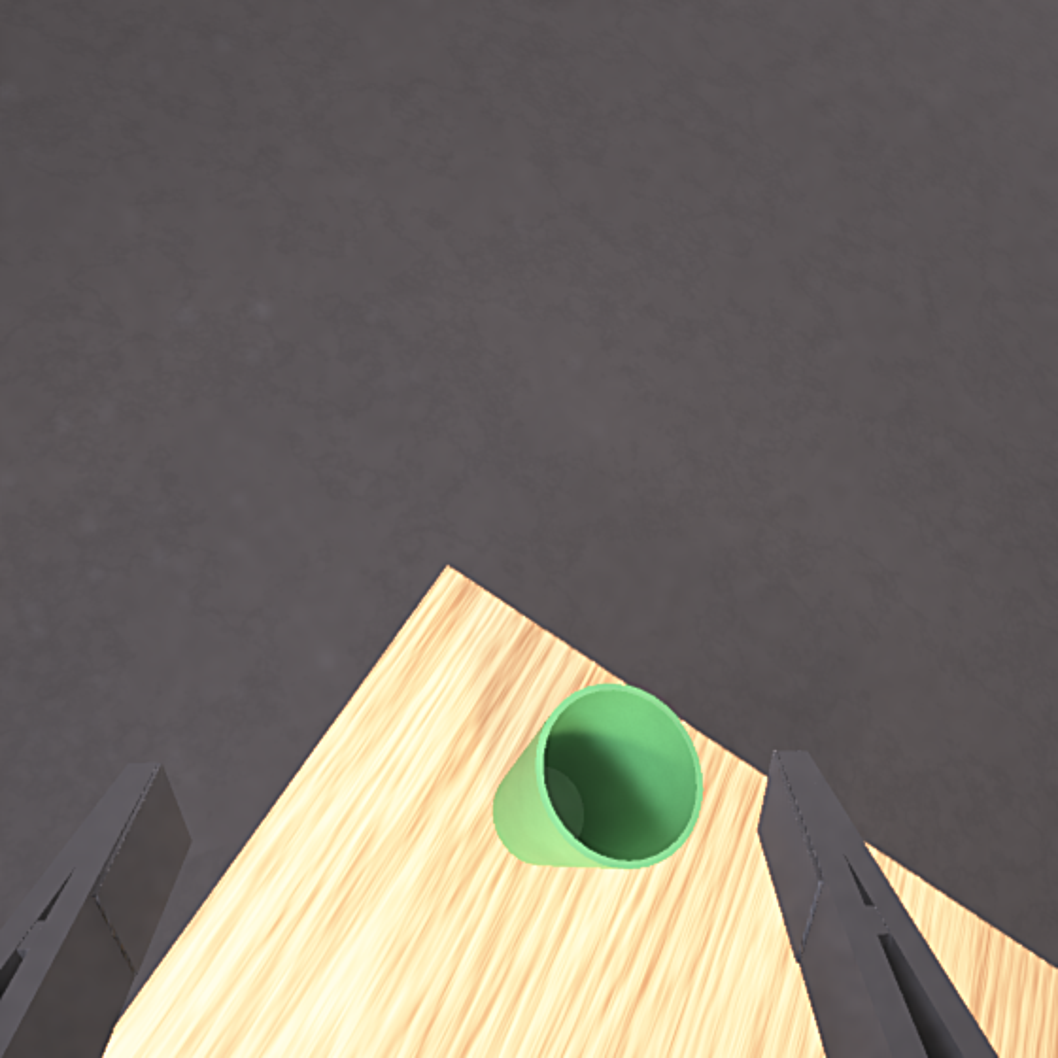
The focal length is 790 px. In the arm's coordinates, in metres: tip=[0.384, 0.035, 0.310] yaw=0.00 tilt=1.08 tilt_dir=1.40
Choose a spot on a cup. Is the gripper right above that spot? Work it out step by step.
Cup: pixel (601, 784)
Going straight down, the gripper lands at: (321, 905)
Error right in the picture ~ 0.129 m
Error up in the picture ~ 0.054 m
Picture right, in the arm's axes = (cos(yaw), sin(yaw)) = (cos(0.00), sin(0.00)) = (1.000, 0.000)
Picture up, in the arm's axes = (-sin(yaw), cos(yaw)) = (0.000, 1.000)
Move = error right * picture right + error up * picture up = 0.129 * (1.000, 0.000) + 0.054 * (0.000, 1.000) = (0.129, 0.054) m
Target = tip + move = (0.384, 0.035) + (0.129, 0.054) = (0.513, 0.089) m
Length of the move = sqrt(0.129**2 + 0.054**2) = 0.140 m
Lined up (within 0.02 m)? 0.140 >= 0.02, so no
